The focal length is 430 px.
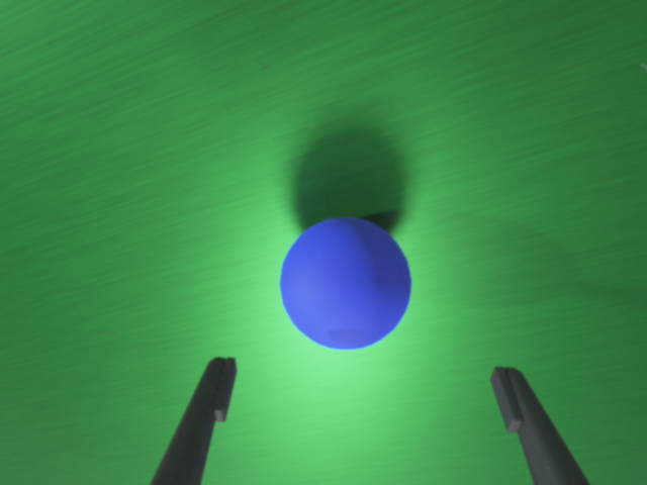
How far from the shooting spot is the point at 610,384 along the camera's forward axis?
0.198m

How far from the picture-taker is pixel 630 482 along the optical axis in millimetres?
252

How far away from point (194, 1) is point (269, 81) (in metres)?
0.027

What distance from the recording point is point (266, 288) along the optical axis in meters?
0.172

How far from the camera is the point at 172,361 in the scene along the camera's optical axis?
20.3 cm

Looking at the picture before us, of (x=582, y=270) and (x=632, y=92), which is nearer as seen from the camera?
(x=632, y=92)

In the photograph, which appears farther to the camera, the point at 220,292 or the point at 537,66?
the point at 220,292

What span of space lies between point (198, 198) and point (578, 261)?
139 millimetres

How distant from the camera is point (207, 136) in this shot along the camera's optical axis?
0.440ft

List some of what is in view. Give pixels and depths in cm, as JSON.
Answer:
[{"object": "ball", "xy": [345, 284], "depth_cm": 11.8}]

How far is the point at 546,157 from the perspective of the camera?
0.436ft

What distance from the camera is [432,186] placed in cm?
14.1

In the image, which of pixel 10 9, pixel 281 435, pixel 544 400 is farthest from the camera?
pixel 281 435

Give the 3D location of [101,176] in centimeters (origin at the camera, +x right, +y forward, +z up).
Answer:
(-7.5, 14.4, 2.2)

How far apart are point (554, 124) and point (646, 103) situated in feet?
0.081

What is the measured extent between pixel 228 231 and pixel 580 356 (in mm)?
161

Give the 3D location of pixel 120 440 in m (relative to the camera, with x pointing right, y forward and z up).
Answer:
(-0.119, 0.249, -0.116)

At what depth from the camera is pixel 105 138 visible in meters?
0.136
